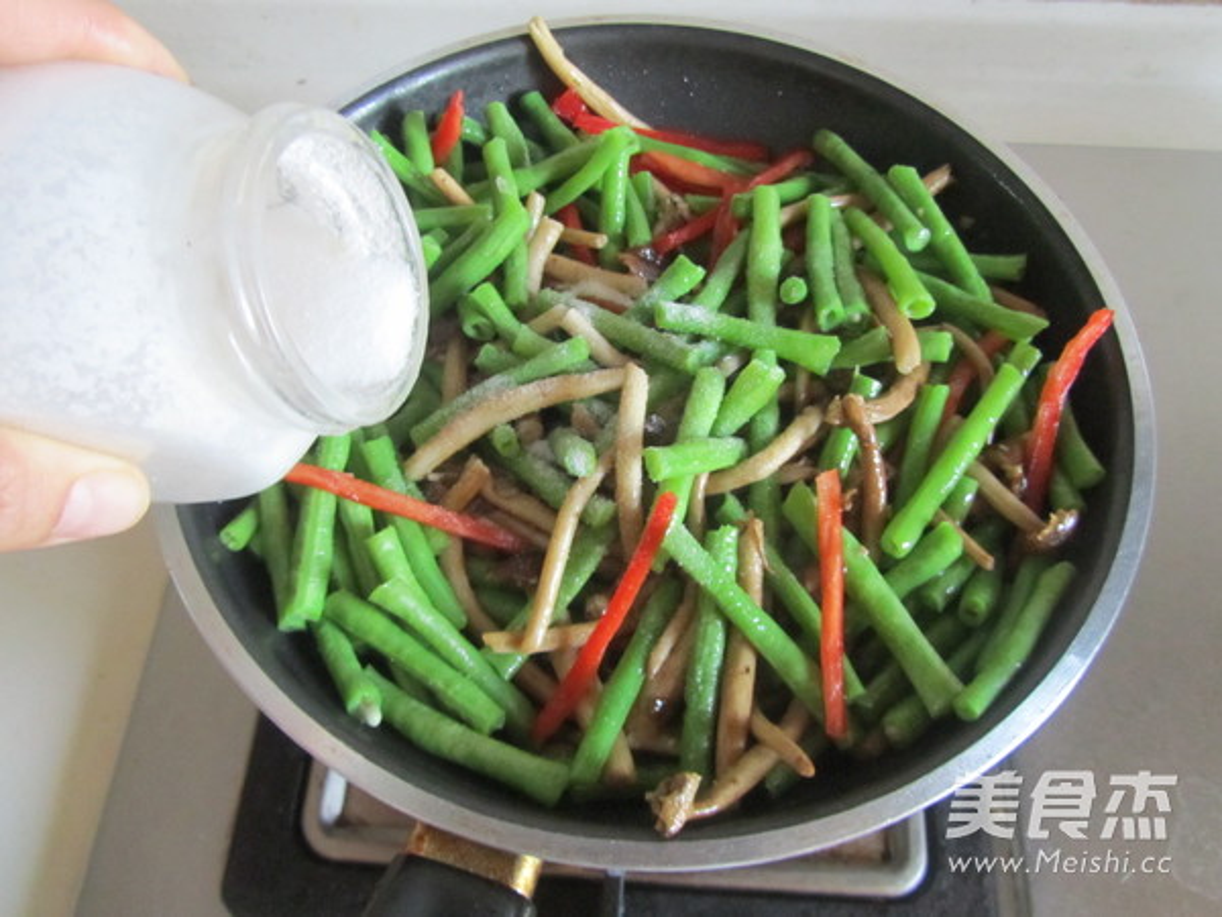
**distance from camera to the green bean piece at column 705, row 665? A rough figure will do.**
39 cm.

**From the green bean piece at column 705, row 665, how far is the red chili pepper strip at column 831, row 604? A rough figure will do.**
3 cm.

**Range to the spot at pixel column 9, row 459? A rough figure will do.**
31 cm.

